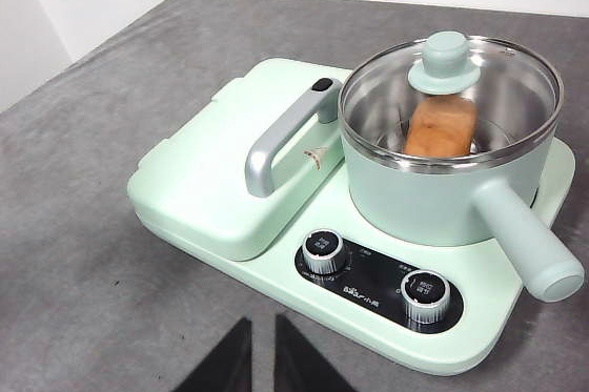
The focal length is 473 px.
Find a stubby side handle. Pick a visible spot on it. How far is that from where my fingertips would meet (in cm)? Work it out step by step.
Where the fingertips would meet: pixel (264, 332), depth ≈ 12.3 cm
Stubby side handle: pixel (526, 245), depth ≈ 28.6 cm
Forward = object depth - fingertip depth = 28.6 - 12.3 = 16.3 cm
Right of the fingertips ≈ 15.8 cm
Down from the fingertips ≈ -1.4 cm
Straight-line distance = sqrt(forward^2 + right^2 + down^2) = sqrt(16.3^2 + 15.8^2 + (-1.4)^2) = 22.7 cm
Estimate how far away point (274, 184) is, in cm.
41.2
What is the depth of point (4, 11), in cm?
136.6
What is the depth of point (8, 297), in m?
0.524
